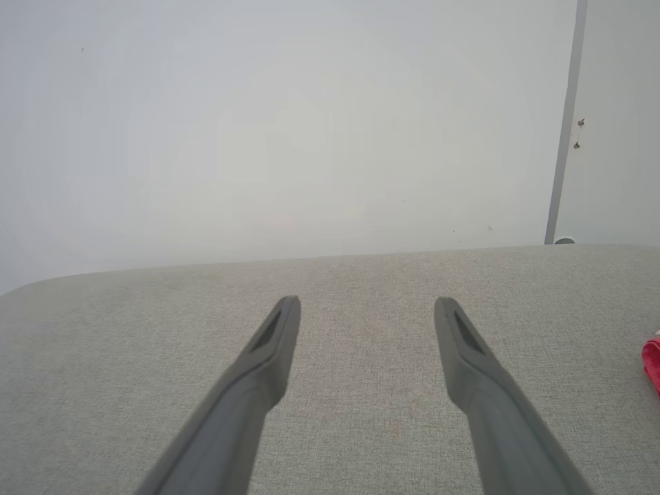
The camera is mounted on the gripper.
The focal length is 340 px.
Question: The spot at pixel 304,392 and the spot at pixel 511,218: distance? Give it in cm.
Answer: 50.4

Question: Is the spot at pixel 111,431 nearer to the point the photo was taken from than the spot at pixel 0,231? Write 1 for yes and 0 for no.
Answer: 1

Question: Depth check: which is nearer the camera, the spot at pixel 304,392 or the spot at pixel 179,236?
Answer: spot at pixel 304,392

Question: With the spot at pixel 603,363 as zero, what's the depth of the spot at pixel 71,190? Give it in cm.
Answer: 45.9

